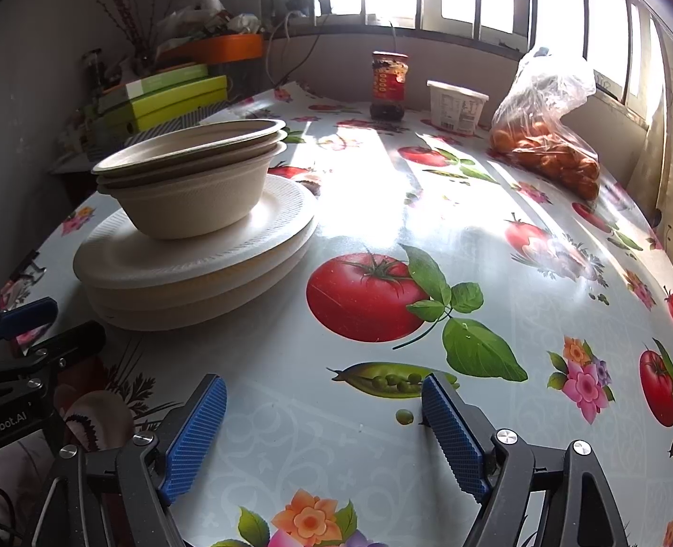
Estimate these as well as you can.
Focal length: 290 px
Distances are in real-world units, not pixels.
Straight-line distance, pixel column 268, row 59 to pixel column 379, row 392: 0.871 meters.
Between pixel column 379, row 392 and pixel column 85, row 316, the more distant from the lens is pixel column 85, row 316.
The camera sees pixel column 268, row 59 at a depth of 0.647 meters.
Measured from the camera, the farther of pixel column 324, row 117 and pixel column 167, row 239 is pixel column 324, row 117.
The Euclidean distance from pixel column 167, row 239 to pixel column 324, row 117 measures 0.434 meters.
